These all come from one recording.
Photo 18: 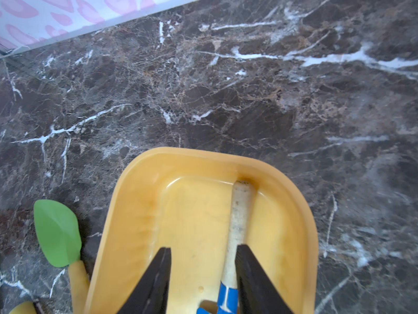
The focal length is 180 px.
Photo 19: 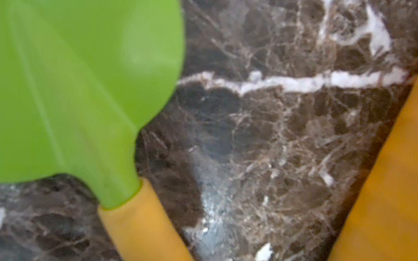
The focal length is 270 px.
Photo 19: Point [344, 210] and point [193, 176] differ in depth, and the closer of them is point [193, 176].
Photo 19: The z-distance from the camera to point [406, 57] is 11.7 cm.
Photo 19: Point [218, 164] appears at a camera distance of 10.0 cm.
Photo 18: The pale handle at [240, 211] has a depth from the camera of 16.5 cm.
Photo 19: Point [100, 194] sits 7.7 cm from the camera.
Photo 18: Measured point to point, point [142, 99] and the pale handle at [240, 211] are 20.2 cm apart.
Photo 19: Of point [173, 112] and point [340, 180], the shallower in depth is point [173, 112].
